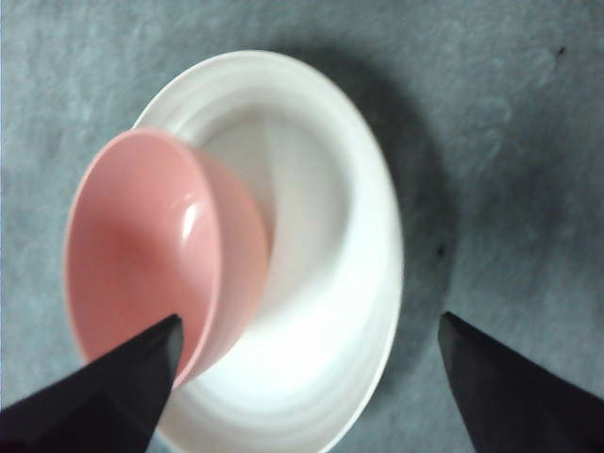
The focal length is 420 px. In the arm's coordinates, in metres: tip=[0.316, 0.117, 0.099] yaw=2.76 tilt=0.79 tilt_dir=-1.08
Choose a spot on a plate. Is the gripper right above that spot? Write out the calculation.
Plate: pixel (330, 235)
Going straight down, the gripper lands at: (392, 314)
Gap right in the image ≈ -0.038 m
Gap up in the image ≈ 0.033 m
Image right, in the arm's axes = (cos(yaw), sin(yaw)) = (cos(2.76), sin(2.76)) = (-0.928, 0.372)
Image up, in the arm's axes = (-sin(yaw), cos(yaw)) = (-0.372, -0.928)
Move = gap right × image right + gap up × image up = -0.038 × (-0.928, 0.372) + 0.033 × (-0.372, -0.928) = (0.023, -0.045) m
New position = tip + move = (0.316, 0.117) + (0.023, -0.045) = (0.339, 0.072) m
Distance to move = √(0.023² + (-0.045)²) = 0.051 m
Lined up (within 0.02 m)? 0.051 ≥ 0.02, so no
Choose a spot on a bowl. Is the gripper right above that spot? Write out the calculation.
Bowl: pixel (142, 255)
Going straight down, the gripper lands at: (392, 314)
Gap right in the image ≈ -0.159 m
Gap up in the image ≈ 0.025 m
Image right, in the arm's axes = (cos(yaw), sin(yaw)) = (cos(2.76), sin(2.76)) = (-0.928, 0.372)
Image up, in the arm's axes = (-sin(yaw), cos(yaw)) = (-0.372, -0.928)
Move = gap right × image right + gap up × image up = -0.159 × (-0.928, 0.372) + 0.025 × (-0.372, -0.928) = (0.138, -0.082) m
New position = tip + move = (0.316, 0.117) + (0.138, -0.082) = (0.454, 0.035) m
Distance to move = √(0.138² + (-0.082)²) = 0.161 m
Lined up (within 0.02 m)? 0.161 ≥ 0.02, so no
